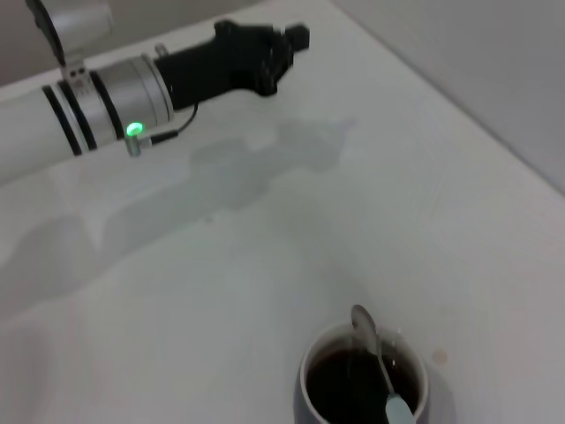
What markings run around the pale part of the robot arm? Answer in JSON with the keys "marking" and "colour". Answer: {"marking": "bands", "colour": "black"}
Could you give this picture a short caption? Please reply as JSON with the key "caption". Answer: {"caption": "A robot arm over a white surface, with a spoon in a cup nearby"}
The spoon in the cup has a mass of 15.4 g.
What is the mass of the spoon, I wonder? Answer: The spoon has a mass of 15.4 g.
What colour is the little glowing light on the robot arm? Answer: The little light is glowing green.
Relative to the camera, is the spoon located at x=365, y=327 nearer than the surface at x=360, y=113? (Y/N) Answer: Y
